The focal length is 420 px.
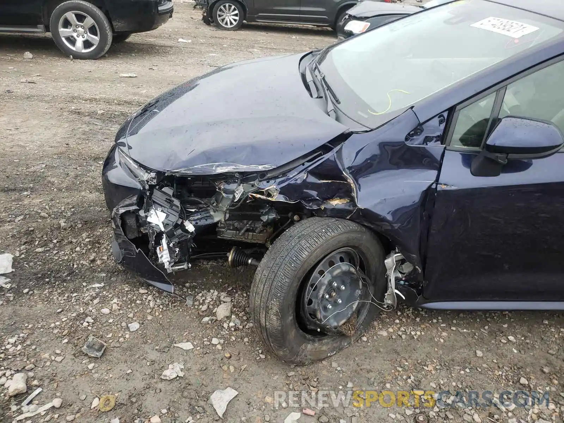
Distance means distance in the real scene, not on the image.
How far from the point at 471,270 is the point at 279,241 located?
1.03 meters

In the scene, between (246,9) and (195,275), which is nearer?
(195,275)

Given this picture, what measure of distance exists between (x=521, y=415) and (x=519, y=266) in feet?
2.39

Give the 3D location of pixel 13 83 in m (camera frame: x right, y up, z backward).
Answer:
(-3.48, 1.66, -5.49)

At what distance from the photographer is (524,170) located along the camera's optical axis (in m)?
2.00

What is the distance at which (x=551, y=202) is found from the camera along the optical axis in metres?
2.03

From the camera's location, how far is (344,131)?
207 centimetres

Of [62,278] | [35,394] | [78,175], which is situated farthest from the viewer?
[78,175]

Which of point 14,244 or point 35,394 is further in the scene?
point 14,244

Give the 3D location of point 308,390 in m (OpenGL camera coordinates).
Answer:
(0.14, -0.90, -2.14)

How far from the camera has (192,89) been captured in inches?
112

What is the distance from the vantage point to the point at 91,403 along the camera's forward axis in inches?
78.6

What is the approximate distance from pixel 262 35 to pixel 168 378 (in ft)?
29.4

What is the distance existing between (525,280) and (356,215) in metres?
1.01

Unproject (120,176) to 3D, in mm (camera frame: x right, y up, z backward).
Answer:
(-908, 197, -2381)

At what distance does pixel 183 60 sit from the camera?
7246mm

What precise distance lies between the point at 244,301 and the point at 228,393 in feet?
2.12

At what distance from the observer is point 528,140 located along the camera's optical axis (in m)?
1.84

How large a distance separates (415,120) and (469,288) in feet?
3.15

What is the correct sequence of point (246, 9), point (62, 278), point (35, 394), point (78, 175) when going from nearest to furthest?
point (35, 394), point (62, 278), point (78, 175), point (246, 9)

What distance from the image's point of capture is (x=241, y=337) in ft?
7.89

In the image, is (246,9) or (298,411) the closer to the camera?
(298,411)

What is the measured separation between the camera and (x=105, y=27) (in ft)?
21.1
